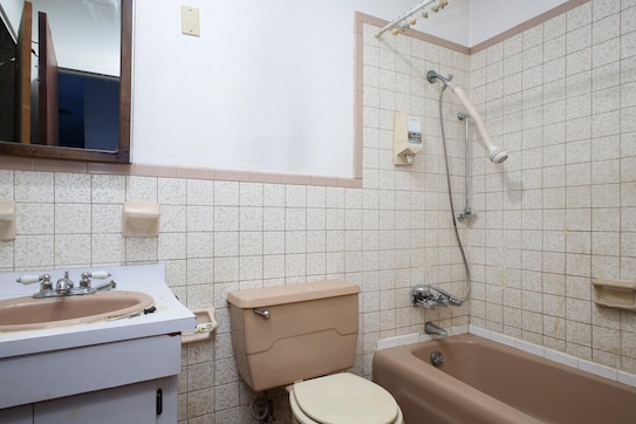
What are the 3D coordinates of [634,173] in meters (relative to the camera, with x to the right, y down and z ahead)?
(1.32, -0.16, 1.46)

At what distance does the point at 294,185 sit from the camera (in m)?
1.56

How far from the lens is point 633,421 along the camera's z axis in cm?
136

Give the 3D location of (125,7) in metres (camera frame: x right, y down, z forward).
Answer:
(-0.71, -0.75, 1.22)

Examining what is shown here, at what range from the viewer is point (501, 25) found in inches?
78.8

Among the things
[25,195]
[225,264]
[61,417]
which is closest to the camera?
[61,417]

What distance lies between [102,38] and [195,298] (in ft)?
3.41

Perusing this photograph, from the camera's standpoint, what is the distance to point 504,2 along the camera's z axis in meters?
1.99

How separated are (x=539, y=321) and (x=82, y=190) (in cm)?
216

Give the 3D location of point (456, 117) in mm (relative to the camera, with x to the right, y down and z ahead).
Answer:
(839, -572, 2088)

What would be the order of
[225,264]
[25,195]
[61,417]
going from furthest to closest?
[225,264], [25,195], [61,417]

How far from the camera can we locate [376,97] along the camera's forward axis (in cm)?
180

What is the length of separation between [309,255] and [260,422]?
0.77 metres

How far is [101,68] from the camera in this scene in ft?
3.97

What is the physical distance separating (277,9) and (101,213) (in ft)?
3.78

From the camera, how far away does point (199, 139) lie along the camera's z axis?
1373mm

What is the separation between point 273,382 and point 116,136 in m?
1.11

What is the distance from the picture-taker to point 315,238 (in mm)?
1609

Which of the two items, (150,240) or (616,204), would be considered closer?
(150,240)

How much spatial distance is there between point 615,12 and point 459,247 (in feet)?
4.25

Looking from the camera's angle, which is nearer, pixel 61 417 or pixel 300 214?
pixel 61 417

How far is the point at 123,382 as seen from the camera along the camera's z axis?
0.76 m

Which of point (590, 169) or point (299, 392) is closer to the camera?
point (299, 392)
